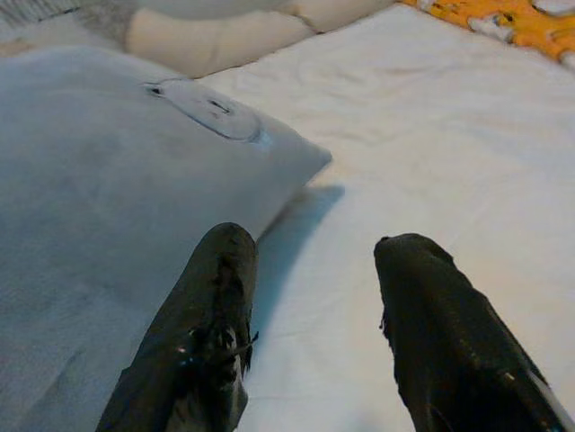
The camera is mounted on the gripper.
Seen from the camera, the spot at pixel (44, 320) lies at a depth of 14.0 cm.
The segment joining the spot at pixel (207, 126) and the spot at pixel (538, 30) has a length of 46.7 cm.
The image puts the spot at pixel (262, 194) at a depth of 26.7 cm.
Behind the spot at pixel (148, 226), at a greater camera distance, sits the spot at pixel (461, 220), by 7.2 cm.
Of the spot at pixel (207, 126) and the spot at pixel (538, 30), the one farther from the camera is the spot at pixel (538, 30).
